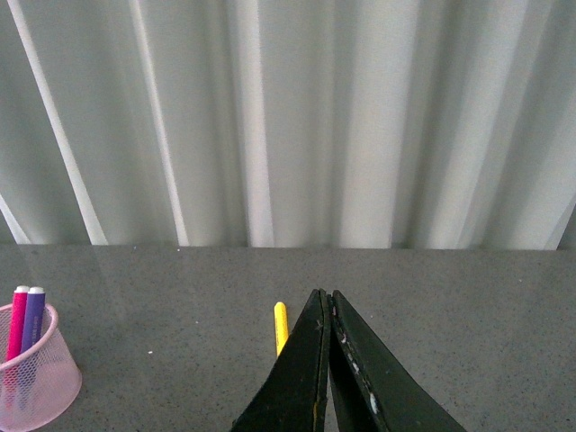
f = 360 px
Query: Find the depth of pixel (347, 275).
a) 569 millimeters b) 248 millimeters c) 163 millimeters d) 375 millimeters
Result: a
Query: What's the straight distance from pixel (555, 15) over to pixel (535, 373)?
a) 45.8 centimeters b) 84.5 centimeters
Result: a
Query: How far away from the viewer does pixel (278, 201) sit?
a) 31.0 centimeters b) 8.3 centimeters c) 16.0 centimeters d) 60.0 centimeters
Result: d
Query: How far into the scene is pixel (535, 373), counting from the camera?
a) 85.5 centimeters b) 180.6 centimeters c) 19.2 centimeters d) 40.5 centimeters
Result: d
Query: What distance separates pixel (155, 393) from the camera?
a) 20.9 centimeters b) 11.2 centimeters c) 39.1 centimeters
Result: c
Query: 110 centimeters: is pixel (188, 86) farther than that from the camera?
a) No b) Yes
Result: a
